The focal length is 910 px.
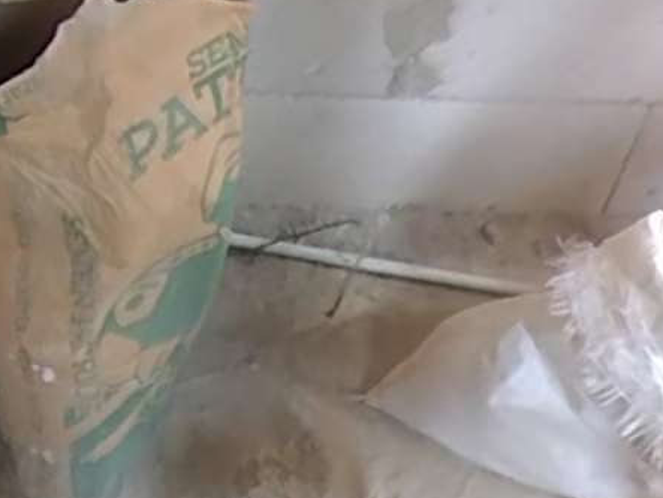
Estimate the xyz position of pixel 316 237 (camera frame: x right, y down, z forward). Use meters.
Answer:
(-0.019, -0.016, 1.167)

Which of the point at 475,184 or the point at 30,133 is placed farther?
the point at 475,184

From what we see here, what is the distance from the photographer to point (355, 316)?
1119 millimetres

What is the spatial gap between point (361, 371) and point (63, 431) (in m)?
0.370

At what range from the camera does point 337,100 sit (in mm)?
1068

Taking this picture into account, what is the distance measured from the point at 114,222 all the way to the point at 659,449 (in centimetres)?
52.2

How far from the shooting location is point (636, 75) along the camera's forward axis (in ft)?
3.519

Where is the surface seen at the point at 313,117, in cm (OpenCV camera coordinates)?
(-2.1, -15.7, 108.2)

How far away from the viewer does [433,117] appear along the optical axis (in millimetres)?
1098

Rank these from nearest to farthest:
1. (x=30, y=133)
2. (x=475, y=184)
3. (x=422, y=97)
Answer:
(x=30, y=133)
(x=422, y=97)
(x=475, y=184)

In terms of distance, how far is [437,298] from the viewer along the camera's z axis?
114.4 centimetres

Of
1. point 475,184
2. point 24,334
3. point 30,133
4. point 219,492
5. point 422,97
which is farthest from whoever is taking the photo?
point 475,184

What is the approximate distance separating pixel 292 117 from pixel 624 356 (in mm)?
468

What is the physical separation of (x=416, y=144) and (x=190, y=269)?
15.76 inches

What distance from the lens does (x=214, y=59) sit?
28.66 inches

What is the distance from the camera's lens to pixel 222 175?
2.547ft

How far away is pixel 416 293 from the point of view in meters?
1.143

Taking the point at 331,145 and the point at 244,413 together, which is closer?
the point at 244,413

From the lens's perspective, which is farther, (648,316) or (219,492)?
(219,492)

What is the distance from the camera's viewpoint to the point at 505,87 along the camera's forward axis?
1072mm

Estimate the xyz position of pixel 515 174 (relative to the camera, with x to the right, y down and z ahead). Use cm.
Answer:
(23.3, -9.6, 117.3)

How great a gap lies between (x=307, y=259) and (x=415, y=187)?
16.7 centimetres

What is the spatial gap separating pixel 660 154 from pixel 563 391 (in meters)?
0.391
